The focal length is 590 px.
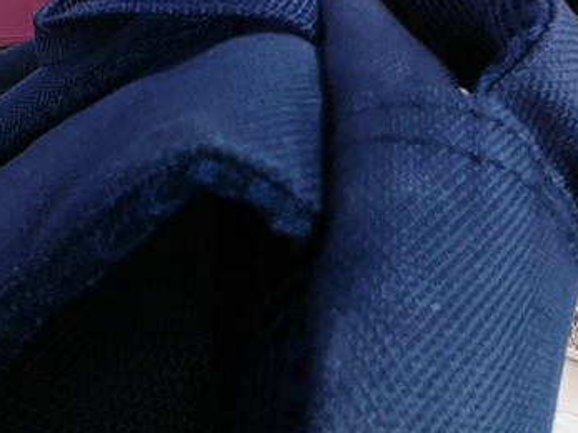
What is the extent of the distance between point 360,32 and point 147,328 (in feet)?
0.14

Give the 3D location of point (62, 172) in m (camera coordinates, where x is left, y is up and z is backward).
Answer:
(0.025, 0.005, -0.062)

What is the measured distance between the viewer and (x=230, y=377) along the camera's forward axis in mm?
61

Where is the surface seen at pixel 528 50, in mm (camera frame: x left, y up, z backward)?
(-27, 19, -61)

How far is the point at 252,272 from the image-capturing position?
0.06 m

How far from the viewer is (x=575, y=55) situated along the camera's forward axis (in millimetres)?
62

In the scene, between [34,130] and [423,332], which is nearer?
[423,332]

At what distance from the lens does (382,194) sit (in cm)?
5.7

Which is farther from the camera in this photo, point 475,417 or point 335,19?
point 335,19

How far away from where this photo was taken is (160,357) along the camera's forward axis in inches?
2.47

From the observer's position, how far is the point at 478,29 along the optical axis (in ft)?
0.23

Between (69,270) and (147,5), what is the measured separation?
39 mm

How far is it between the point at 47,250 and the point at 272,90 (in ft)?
0.10

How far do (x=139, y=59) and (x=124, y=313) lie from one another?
0.113 ft

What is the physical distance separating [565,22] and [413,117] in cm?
2.4

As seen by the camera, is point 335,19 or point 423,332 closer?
point 423,332

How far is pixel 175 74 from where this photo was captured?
0.07 metres

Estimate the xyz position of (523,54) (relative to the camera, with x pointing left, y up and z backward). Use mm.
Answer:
(-27, 18, -62)

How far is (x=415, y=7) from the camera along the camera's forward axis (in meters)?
0.08

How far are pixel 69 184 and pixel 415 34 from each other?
5.0cm

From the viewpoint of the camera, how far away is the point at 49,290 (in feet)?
0.19
